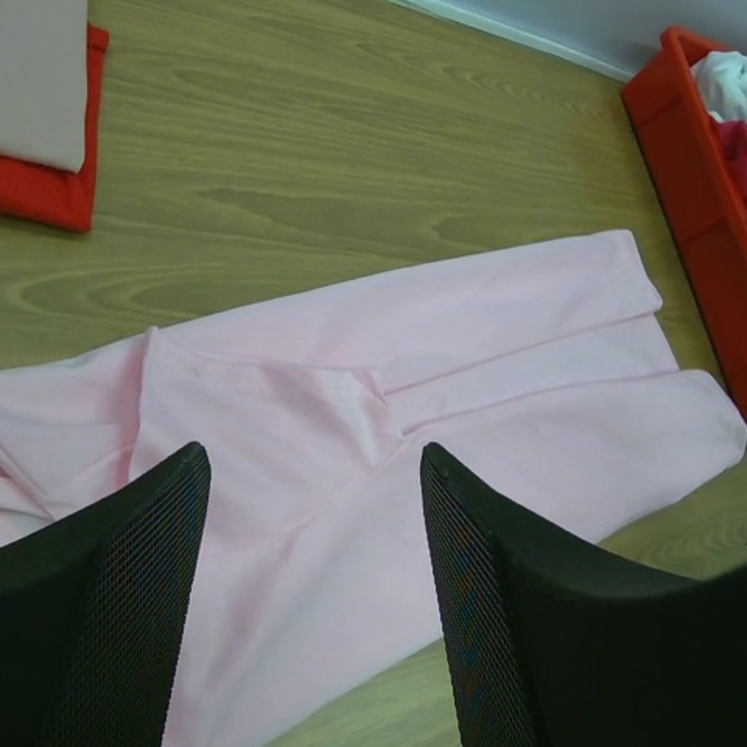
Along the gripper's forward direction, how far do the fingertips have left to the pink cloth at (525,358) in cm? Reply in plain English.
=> Only counting the approach direction, the pink cloth at (525,358) is forward of the fingertip plane by 24.0 centimeters.
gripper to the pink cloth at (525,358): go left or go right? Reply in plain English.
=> From the hand's current position, the pink cloth at (525,358) is to the right.
